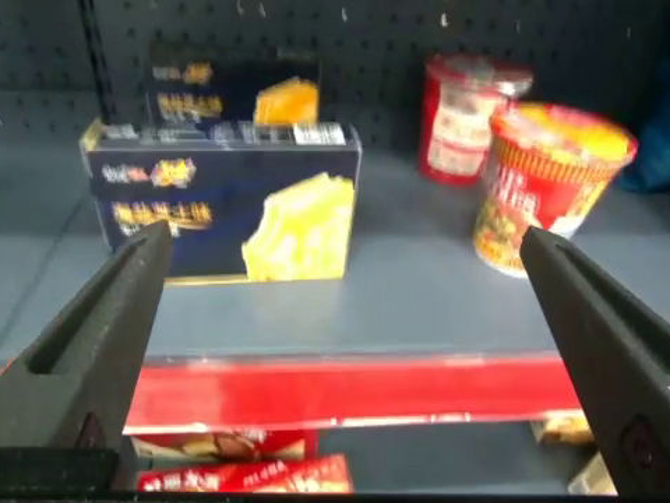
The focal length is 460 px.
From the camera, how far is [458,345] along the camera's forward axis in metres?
0.295

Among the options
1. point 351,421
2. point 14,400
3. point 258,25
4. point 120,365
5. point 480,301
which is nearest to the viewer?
point 14,400

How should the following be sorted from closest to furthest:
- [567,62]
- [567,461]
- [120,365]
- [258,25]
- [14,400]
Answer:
[14,400], [120,365], [258,25], [567,62], [567,461]

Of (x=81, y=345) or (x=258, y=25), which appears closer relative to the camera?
(x=81, y=345)

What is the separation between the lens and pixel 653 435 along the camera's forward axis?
0.250ft

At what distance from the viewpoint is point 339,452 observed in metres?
0.660

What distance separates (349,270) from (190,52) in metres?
0.237

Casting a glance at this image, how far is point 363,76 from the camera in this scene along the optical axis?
1.505 feet

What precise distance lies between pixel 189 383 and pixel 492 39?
16.57 inches

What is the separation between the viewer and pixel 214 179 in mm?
265

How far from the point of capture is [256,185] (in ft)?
0.897

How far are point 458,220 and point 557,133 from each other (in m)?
0.120

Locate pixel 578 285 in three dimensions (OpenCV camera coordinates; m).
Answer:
(0.053, 0.008, 0.101)

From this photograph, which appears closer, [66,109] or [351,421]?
[351,421]

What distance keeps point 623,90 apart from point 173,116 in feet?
1.561

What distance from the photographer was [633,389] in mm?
82

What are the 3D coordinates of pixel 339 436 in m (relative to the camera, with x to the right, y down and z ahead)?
(0.006, 0.276, 0.679)

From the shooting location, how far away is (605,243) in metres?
0.404

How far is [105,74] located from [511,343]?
0.422m

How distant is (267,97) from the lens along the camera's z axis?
1.377 feet

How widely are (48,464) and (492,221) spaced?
1.089ft

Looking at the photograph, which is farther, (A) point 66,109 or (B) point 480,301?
(A) point 66,109

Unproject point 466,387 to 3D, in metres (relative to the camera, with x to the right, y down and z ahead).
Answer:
(0.082, 0.085, 0.288)
